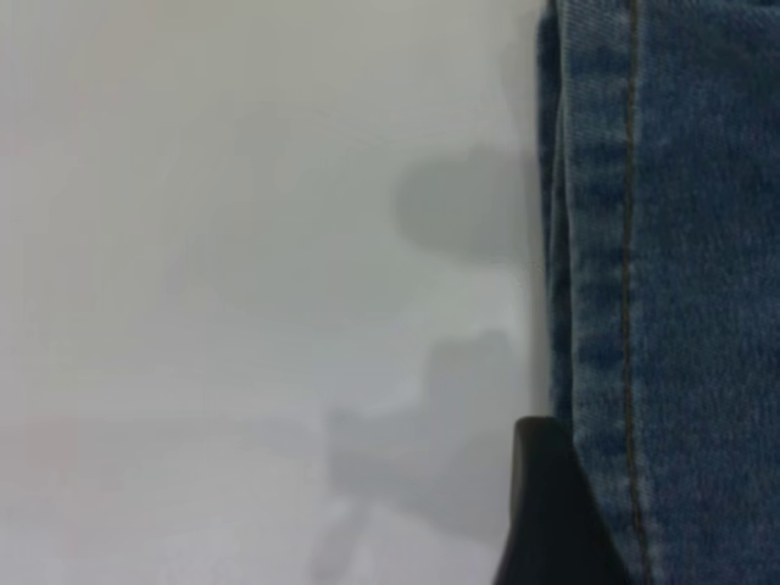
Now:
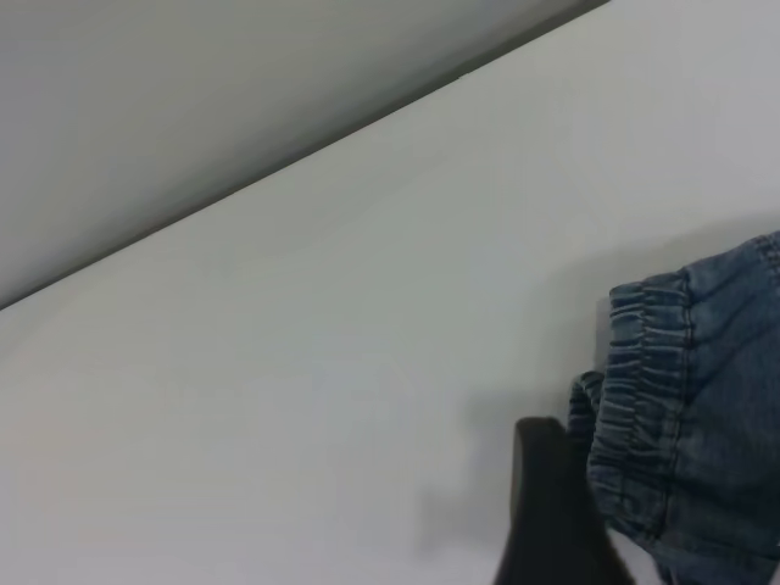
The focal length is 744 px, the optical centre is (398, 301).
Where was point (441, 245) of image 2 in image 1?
out of view
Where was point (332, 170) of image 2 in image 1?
out of view
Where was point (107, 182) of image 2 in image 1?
out of view
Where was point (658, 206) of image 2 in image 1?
out of view
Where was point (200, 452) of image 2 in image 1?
out of view
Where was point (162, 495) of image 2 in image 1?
out of view
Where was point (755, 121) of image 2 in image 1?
out of view
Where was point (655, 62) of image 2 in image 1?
out of view
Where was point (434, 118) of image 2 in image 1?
out of view
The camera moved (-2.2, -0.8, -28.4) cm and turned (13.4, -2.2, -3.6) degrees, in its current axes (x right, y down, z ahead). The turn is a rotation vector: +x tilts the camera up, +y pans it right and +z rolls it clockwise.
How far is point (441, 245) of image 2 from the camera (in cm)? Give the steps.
Match in image 1: out of view, so can't triangulate
Depth ≈ 50.2 cm
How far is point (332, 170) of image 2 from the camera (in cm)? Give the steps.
Match in image 1: out of view, so can't triangulate
Depth ≈ 54.6 cm
